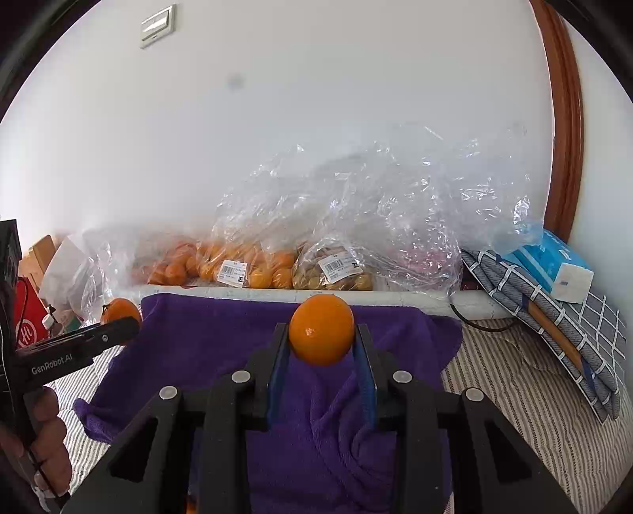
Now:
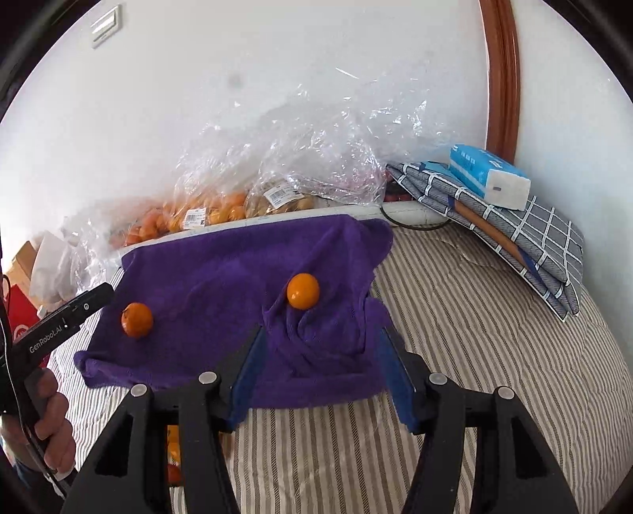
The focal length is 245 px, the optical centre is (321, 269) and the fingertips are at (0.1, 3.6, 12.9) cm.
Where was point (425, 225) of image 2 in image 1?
[492, 324]
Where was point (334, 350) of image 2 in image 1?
[389, 474]
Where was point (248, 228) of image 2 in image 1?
[299, 306]
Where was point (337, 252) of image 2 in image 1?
[403, 352]
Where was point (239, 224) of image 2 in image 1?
[287, 297]
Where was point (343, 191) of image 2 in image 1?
[414, 278]
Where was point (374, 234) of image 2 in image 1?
[442, 332]
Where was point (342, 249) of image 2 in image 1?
[409, 348]
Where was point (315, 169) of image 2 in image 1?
[380, 242]
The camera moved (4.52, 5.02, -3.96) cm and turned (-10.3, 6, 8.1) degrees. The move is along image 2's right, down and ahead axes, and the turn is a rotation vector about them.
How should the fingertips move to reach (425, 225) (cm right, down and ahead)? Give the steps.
In image 1: (492, 324)
Lens distortion: too large to triangulate
Estimated depth ≈ 31.2 cm
Right of the camera ≈ 14.4 cm
Down from the camera ≈ -6.0 cm
From the fingertips = (right, down, depth) - fingertips = (14.4, -6.0, 31.2) - (0.1, 3.6, 12.9) = (14.3, -9.6, 18.3) cm
Would closing now pinch that exact spot? no
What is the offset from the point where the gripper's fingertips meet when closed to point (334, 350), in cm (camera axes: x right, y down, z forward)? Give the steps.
In image 1: (389, 474)
Lens distortion: too large to triangulate
Estimated depth ≈ 19.7 cm
Right of the camera ≈ 1.0 cm
Down from the camera ≈ 6.9 cm
From the fingertips = (right, down, depth) - fingertips = (1.0, 6.9, 19.7) - (0.1, 3.6, 12.9) = (0.9, 3.3, 6.8) cm
Would closing now pinch that exact spot? no
